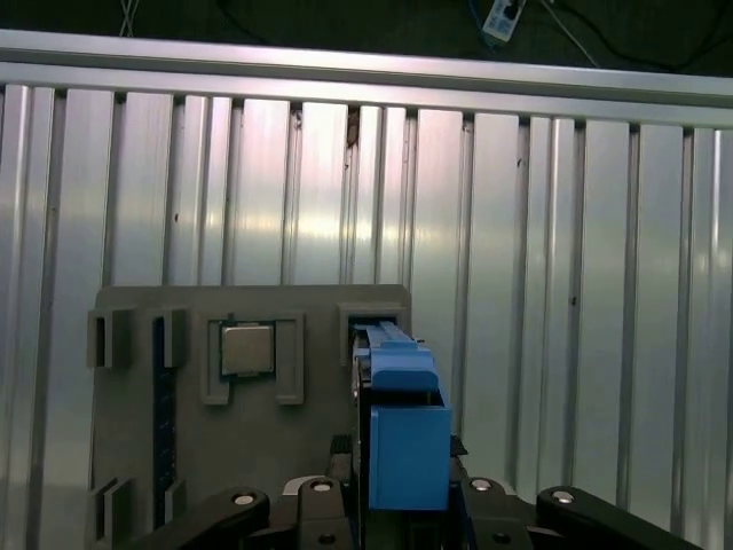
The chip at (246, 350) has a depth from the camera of 29.0 cm.
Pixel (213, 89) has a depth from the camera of 31.0 cm.
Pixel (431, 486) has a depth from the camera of 11.6 cm.
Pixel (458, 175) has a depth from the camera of 31.7 cm.
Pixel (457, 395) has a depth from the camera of 31.4 cm.
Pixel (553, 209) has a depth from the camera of 31.9 cm.
